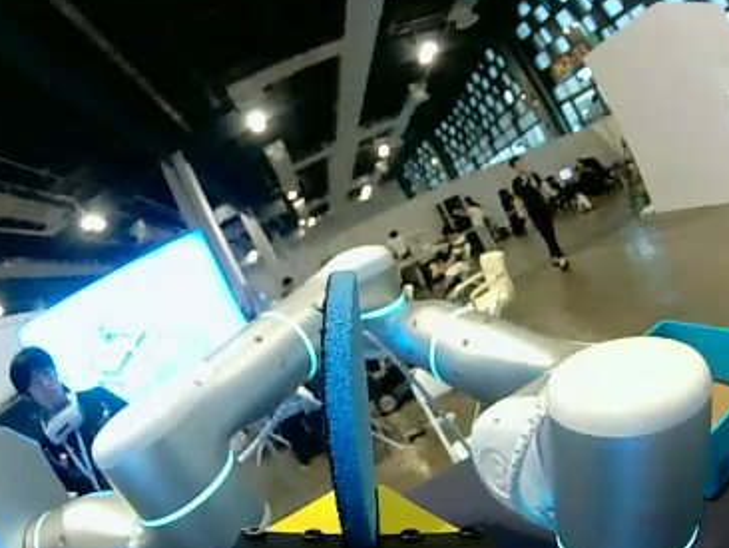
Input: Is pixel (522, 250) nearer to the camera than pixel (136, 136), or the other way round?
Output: Pixel (136, 136)
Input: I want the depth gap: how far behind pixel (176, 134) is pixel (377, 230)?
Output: 1.35 m
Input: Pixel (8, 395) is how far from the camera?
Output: 2.16 m
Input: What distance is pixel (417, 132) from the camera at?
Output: 7.47 m
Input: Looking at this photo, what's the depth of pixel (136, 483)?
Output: 0.29 m
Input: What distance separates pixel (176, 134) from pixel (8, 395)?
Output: 4.58 m
